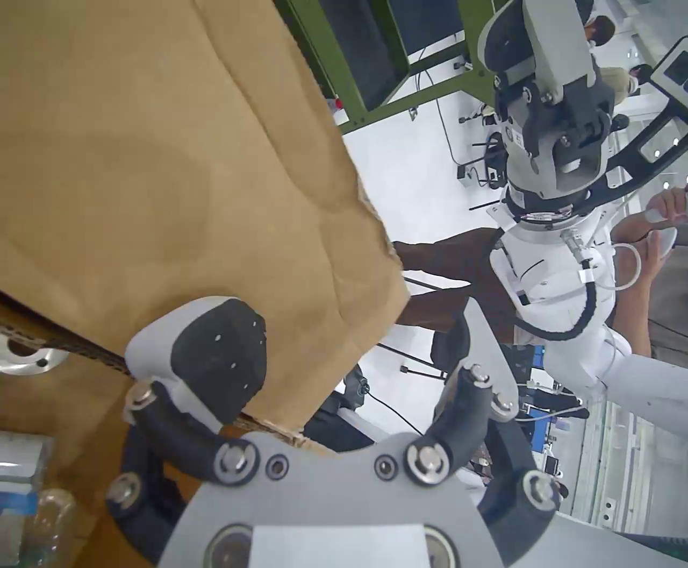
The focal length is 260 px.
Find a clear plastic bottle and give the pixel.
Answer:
(48, 517)

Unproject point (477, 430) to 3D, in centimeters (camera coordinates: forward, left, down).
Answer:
(6.9, -4.0, 4.0)

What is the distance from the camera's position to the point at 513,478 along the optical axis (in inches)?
2.59

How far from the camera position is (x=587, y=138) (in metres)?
0.132

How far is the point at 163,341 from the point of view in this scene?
0.079 meters

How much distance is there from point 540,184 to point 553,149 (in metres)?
0.027

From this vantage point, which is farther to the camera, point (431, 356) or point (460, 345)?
point (431, 356)

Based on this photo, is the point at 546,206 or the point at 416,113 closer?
the point at 546,206

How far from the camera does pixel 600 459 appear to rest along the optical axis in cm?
325.1

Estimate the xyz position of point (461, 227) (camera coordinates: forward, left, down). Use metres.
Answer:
(2.452, -1.238, -0.573)

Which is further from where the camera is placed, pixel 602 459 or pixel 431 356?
pixel 602 459

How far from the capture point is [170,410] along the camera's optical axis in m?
0.065

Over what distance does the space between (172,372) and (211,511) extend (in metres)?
0.040

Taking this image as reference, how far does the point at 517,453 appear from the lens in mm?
71

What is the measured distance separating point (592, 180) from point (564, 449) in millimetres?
5260

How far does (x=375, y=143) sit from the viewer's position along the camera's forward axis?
4.947 ft

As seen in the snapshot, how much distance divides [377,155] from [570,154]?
1.542 meters

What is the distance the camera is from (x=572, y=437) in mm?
3490
